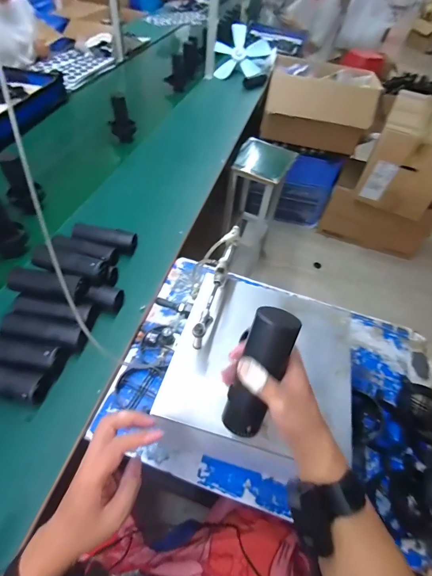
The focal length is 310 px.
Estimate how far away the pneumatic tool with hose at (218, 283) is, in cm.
55.4
